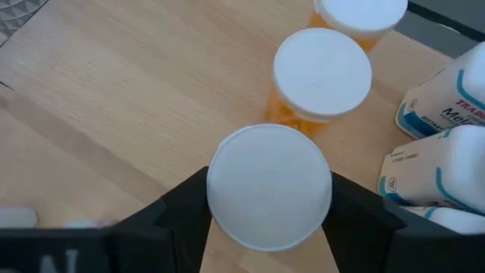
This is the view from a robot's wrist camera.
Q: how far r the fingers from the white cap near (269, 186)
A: 23 mm
